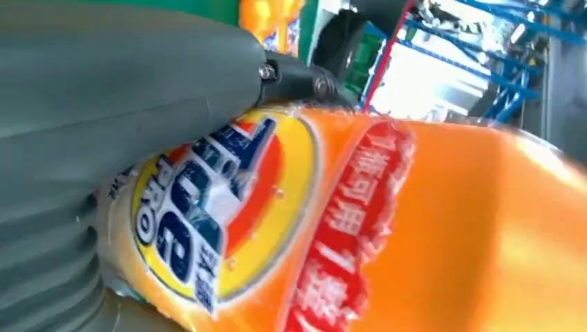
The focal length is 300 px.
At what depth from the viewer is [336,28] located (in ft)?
3.049
